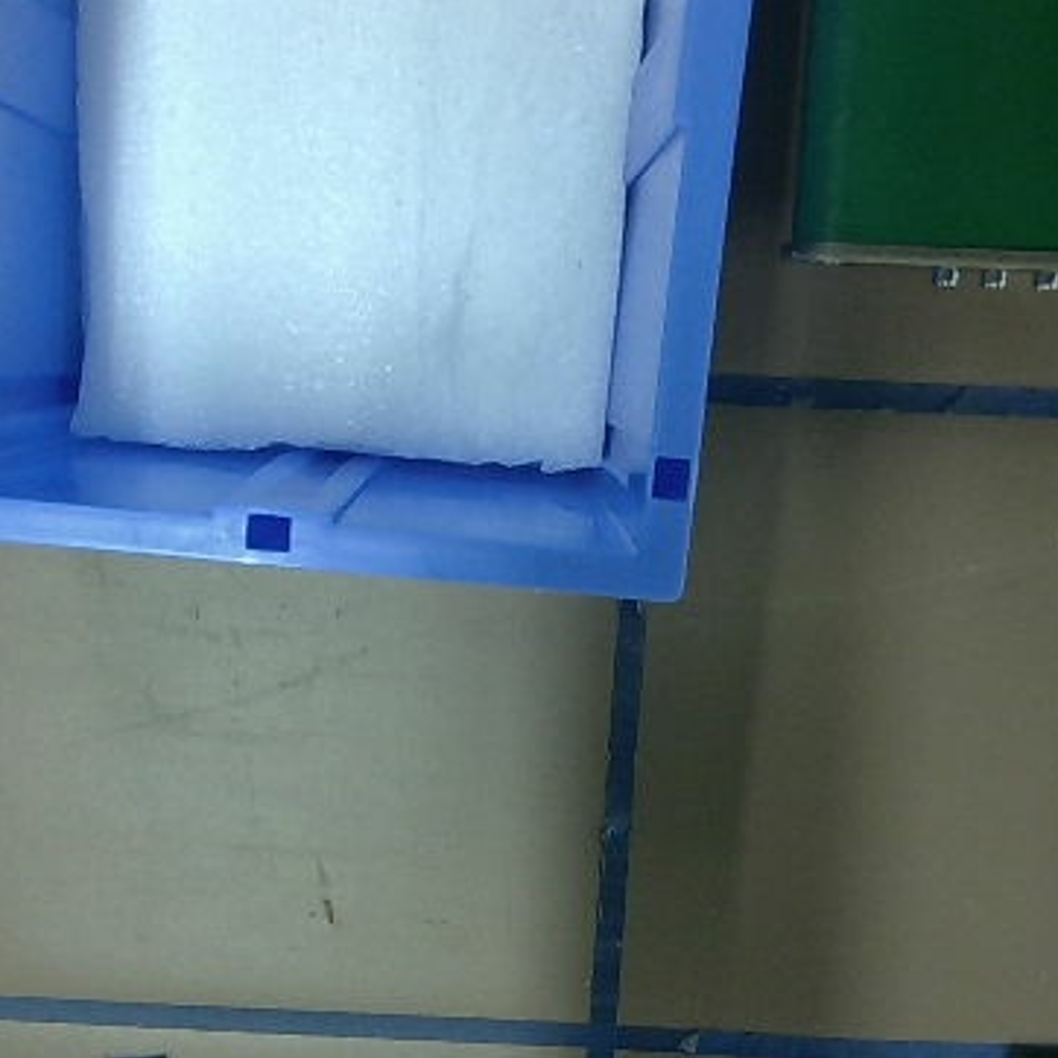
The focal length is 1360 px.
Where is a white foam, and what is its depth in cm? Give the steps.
Pixel: (358, 97)
Edge pixels: (84, 152), (620, 182)
Apparent span = √((620 − 84)² + (182 − 152)²) = 537 px
Actual span ≈ 16.1 cm
Depth = focal length × actual span ÷ apparent span = 1360 × 16.1 ÷ 537 = 40.8 cm
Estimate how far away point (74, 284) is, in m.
0.423
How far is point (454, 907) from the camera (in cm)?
48.7
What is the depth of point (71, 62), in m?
0.405
